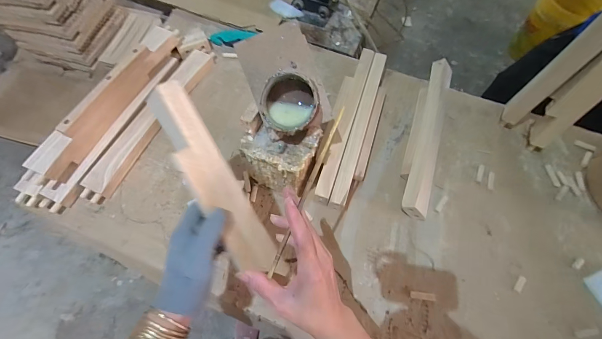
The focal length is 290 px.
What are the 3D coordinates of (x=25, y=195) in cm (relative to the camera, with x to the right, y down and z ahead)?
(-50.6, 4.8, 53.0)

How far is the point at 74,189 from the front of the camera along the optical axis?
1.761ft

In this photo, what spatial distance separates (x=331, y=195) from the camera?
20.67 inches

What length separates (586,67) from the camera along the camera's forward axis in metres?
0.487

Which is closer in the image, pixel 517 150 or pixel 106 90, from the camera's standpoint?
pixel 106 90

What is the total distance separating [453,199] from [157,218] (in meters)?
0.576

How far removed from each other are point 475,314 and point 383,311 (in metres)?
0.164

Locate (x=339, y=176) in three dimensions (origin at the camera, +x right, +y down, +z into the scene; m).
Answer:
(0.073, 0.013, 0.541)

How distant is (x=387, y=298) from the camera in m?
0.495

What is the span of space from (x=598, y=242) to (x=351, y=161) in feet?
1.631

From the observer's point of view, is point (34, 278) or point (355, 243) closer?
point (355, 243)

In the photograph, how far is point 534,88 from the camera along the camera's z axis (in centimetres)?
57.0

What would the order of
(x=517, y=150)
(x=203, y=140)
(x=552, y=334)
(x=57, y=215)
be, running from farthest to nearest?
(x=517, y=150) → (x=57, y=215) → (x=552, y=334) → (x=203, y=140)

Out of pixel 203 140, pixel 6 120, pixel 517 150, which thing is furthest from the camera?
pixel 6 120

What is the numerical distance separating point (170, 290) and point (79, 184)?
373mm

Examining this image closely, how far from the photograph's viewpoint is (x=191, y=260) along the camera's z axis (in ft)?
1.018

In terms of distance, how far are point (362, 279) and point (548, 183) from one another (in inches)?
17.19

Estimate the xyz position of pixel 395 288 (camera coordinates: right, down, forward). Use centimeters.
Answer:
(16.5, 20.6, 50.2)

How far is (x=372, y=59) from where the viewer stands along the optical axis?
2.175 feet

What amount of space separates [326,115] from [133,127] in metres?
0.403

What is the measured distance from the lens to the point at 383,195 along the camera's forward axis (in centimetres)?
57.5

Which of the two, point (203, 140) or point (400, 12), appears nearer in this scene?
point (203, 140)

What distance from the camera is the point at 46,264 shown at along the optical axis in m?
1.296
